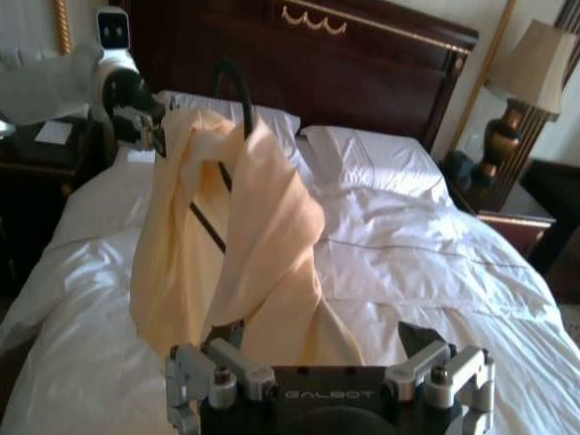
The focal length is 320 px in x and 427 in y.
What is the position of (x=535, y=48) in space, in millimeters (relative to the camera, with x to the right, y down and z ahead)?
(1352, -697, 1711)

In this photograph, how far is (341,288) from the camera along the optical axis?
42.76 inches

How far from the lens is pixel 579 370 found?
1.123 metres

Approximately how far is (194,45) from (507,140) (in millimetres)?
1863

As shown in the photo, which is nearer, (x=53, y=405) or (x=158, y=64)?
(x=53, y=405)

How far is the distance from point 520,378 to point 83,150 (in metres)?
1.785

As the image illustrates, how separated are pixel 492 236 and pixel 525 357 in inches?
20.13

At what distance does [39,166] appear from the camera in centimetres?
126.6

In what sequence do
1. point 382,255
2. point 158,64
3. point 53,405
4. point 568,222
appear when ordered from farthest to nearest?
point 568,222 → point 158,64 → point 382,255 → point 53,405

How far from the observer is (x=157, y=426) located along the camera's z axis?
0.722 metres

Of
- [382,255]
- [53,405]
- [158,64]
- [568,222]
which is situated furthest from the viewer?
[568,222]

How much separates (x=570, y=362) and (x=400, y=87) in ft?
4.254

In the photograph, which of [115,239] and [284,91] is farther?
[284,91]

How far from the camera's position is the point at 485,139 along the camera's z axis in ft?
6.688

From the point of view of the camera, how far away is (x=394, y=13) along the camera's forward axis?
1.694m

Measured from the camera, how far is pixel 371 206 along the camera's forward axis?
139.1 centimetres

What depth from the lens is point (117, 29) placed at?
47.0cm

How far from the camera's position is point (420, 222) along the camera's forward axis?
137.2cm

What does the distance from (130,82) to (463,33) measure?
6.346 feet

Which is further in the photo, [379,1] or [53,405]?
[379,1]

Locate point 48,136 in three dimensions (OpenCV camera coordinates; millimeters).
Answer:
(-1002, -252, 1378)

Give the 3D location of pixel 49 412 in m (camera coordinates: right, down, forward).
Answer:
(-0.509, 0.310, 0.696)

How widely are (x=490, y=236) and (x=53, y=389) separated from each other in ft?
5.512
